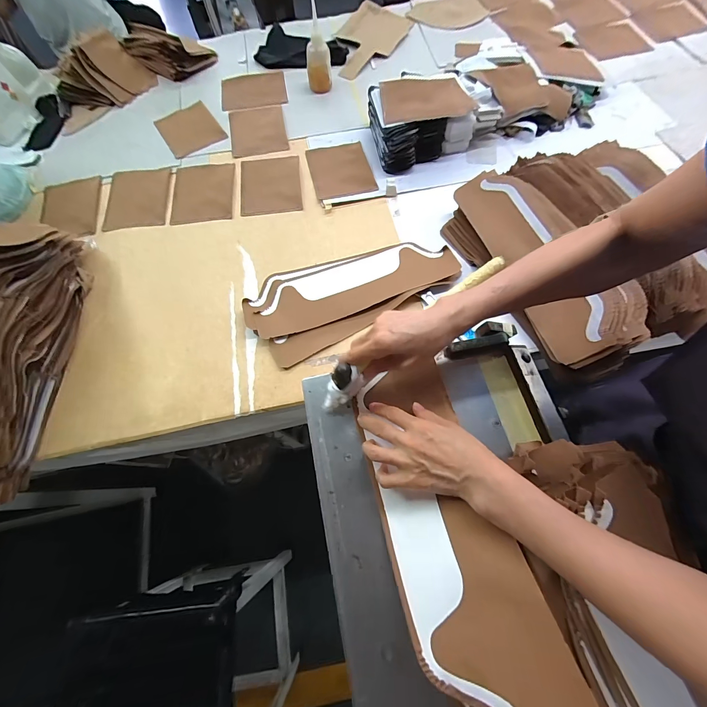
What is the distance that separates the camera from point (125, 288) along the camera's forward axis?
671mm

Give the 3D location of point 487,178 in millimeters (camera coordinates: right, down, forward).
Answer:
(277, -361, 652)

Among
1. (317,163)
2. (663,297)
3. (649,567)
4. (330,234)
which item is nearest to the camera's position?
(649,567)

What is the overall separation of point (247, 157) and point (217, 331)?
0.507 meters

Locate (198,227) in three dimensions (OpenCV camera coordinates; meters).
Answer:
(-0.356, -0.290, 0.726)

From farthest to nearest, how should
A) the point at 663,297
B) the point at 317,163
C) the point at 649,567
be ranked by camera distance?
the point at 317,163 > the point at 663,297 > the point at 649,567

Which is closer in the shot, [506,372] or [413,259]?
[506,372]

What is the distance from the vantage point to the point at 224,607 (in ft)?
2.016

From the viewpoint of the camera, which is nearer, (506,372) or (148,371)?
(506,372)

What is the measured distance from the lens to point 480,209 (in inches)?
25.70

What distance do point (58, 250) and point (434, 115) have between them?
2.778ft

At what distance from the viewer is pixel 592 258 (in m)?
0.326

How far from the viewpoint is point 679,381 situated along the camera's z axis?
261mm

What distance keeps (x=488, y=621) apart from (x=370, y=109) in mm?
985

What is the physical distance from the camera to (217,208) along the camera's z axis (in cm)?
74.0

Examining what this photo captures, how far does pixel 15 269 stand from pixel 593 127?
131.6 cm

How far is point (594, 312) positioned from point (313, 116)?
0.942 meters

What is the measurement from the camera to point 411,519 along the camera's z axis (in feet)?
1.144

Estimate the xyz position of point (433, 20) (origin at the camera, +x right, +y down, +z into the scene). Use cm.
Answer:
(27.0, -112.6, 107.2)

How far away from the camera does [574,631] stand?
0.261 meters

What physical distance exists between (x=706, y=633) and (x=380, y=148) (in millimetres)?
903

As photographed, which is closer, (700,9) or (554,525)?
(554,525)

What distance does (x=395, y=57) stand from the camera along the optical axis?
0.974m
